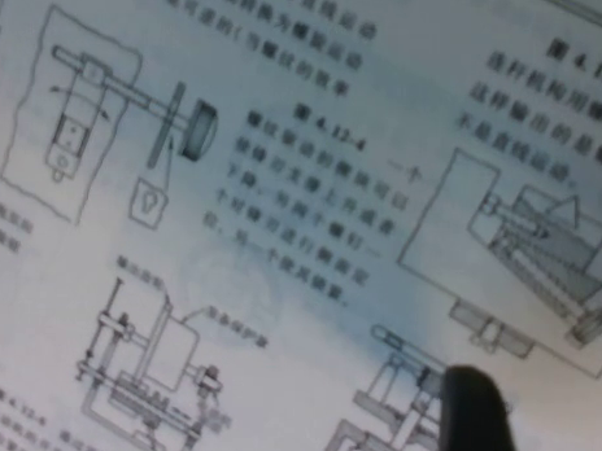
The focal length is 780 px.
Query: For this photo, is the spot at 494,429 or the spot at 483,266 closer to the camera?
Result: The spot at 494,429 is closest.
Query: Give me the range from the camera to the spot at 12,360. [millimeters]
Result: 168 millimetres, roughly.
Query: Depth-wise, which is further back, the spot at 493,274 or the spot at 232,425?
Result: the spot at 232,425
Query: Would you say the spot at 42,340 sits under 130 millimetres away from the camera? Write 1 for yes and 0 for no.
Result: 0
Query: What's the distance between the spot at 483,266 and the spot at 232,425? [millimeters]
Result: Just about 58 millimetres.
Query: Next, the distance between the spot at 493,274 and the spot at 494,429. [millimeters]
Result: Estimated: 39 millimetres.
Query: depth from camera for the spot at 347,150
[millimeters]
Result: Roughly 134 millimetres.
